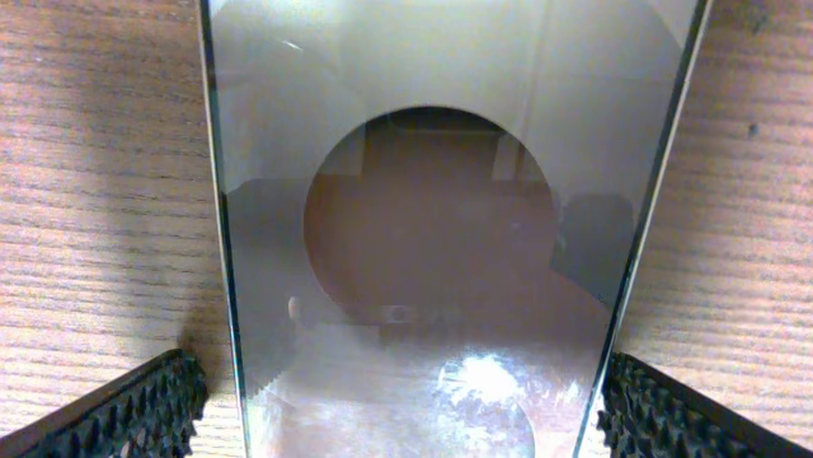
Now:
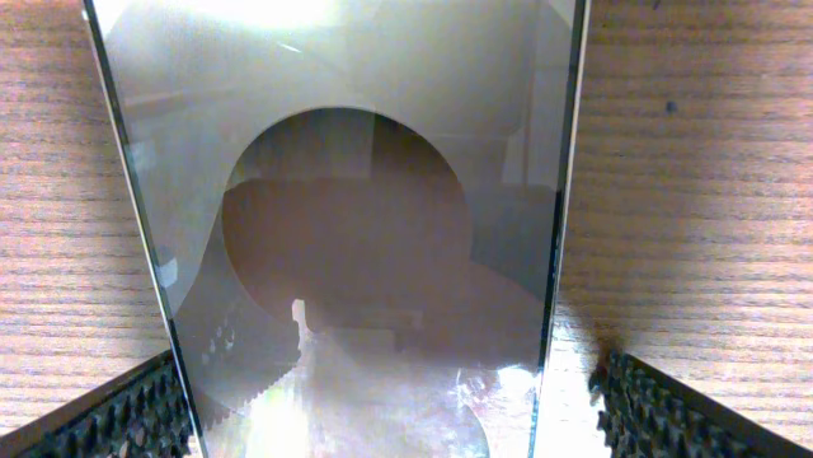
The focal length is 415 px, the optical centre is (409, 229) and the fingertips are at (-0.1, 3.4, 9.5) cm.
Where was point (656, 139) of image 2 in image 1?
[733, 159]
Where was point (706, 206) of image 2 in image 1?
[770, 227]
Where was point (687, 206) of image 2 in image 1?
[751, 226]
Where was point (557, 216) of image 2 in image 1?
[639, 231]
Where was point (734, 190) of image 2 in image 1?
[797, 214]
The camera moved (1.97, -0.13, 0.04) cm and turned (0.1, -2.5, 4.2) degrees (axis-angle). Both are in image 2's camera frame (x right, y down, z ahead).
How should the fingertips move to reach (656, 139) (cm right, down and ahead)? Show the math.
Same point in image 1: (733, 159)
Lens distortion: small
Without the rotation = (733, 159) rotated by (-0.1, 2.5, -4.2) degrees = (757, 132)
Shift in x = 757 - 656 = 101 px
Pixels from centre = 757 - 409 = 348 px
Depth = (focal length × move right - pixels from centre × move ahead) / shift = (415 × 1.97 - 348 × 0.04) / 101 = (817.55 - 13.92) / 101 = 803.63 / 101 = 8.0 cm
Right of the camera = (x - centre x) × depth / focal length = (656 - 409) × 8.0 / 415 = 4.8 cm
Down from the camera = (y - centre y) × depth / focal length = (139 - 229) × 8.0 / 415 = -1.7 cm
From the fingertips = (right, down, depth) - fingertips = (4.8, -1.7, 8.0) - (-0.1, 3.4, 9.5) = (4.9, -5.1, -1.5) cm
Would the fingertips close on that exact spot? no
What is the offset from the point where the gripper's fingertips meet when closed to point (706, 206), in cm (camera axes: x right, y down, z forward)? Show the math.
Same point in image 1: (770, 227)
Lens distortion: small
Without the rotation = (770, 227) rotated by (-0.1, 2.5, -4.2) degrees = (802, 199)
Shift in x = 802 - 706 = 96 px
Pixels from centre = 802 - 409 = 393 px
Depth = (focal length × move right - pixels from centre × move ahead) / shift = (415 × 1.97 - 393 × 0.04) / 96 = (817.55 - 15.72) / 96 = 801.83 / 96 = 8.4 cm
Right of the camera = (x - centre x) × depth / focal length = (706 - 409) × 8.4 / 415 = 6.0 cm
Down from the camera = (y - centre y) × depth / focal length = (206 - 229) × 8.4 / 415 = -0.5 cm
From the fingertips = (right, down, depth) - fingertips = (6.0, -0.5, 8.4) - (-0.1, 3.4, 9.5) = (6.1, -3.9, -1.1) cm
Would the fingertips close on that exact spot? no
